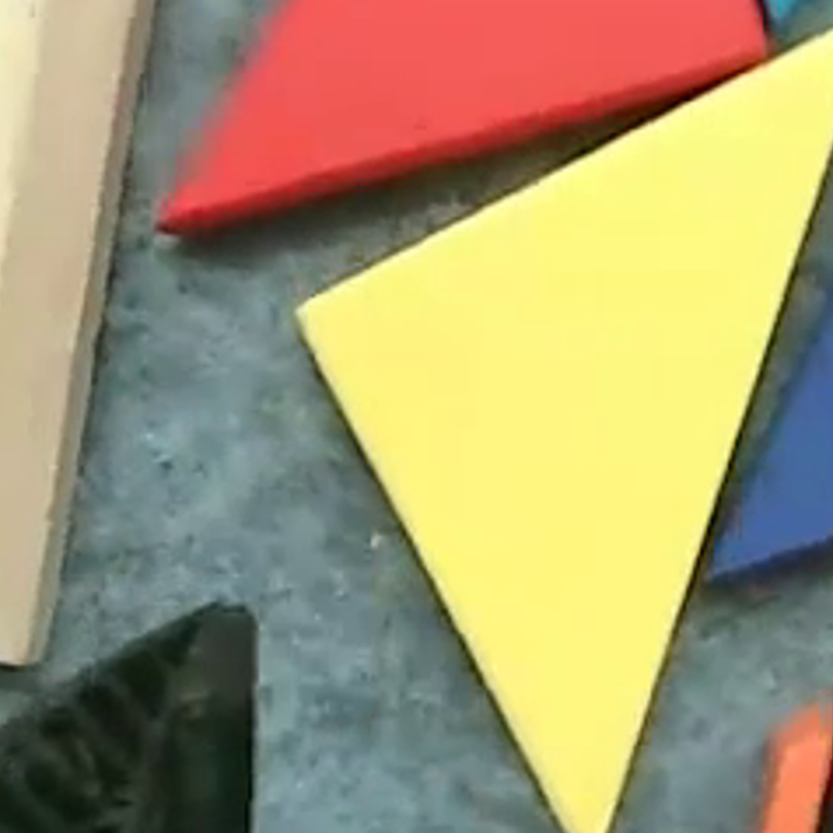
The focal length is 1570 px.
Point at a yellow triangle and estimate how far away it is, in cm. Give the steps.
Position in the image: (544, 369)
Edges: (306, 301), (732, 441)
Size in pixels = √((732 − 306)² + (441 − 301)²) = 448 px
True size ≈ 4.8 cm
Distance = focal length × true size ÷ size in pixels = 1570 × 4.8 ÷ 448 = 16.8 cm
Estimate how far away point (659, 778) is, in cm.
17.4
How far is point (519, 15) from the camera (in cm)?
16.7
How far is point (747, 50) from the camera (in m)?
0.166
